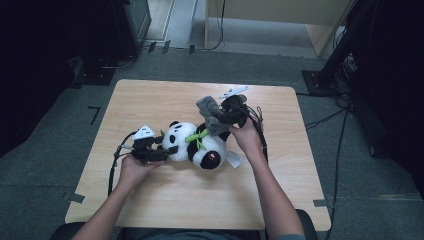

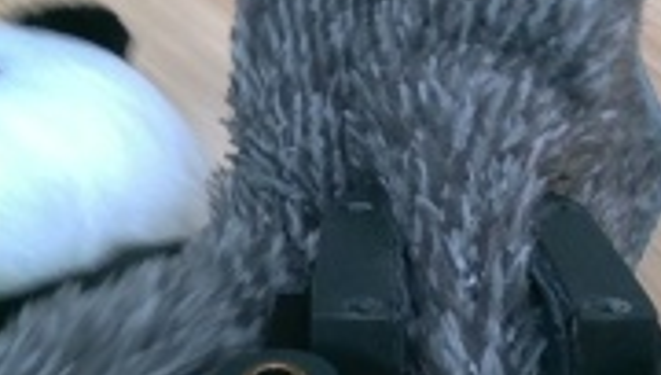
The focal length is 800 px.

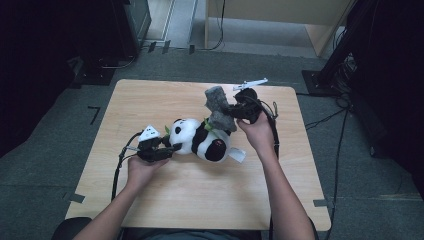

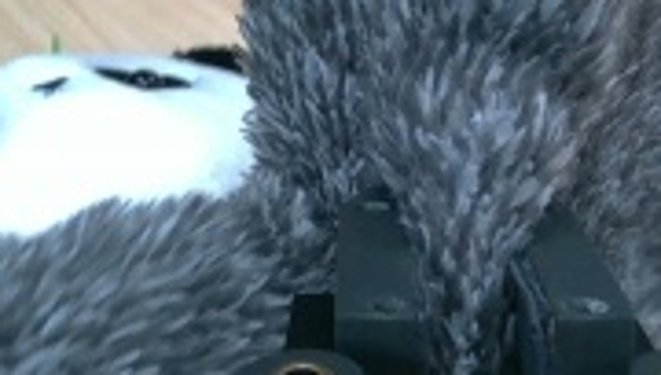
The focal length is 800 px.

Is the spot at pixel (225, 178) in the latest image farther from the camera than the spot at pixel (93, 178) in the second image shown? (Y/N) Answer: N
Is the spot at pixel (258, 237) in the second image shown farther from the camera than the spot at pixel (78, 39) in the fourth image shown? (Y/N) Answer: N
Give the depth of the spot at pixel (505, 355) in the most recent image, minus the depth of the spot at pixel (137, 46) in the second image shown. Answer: -0.210 metres
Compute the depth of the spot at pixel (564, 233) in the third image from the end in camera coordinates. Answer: ~0.089 metres
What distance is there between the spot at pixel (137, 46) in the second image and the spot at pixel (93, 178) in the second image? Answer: ~0.137 metres
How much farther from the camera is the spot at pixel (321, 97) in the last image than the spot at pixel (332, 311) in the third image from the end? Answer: 0.025 metres
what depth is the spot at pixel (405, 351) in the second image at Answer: ~0.082 metres
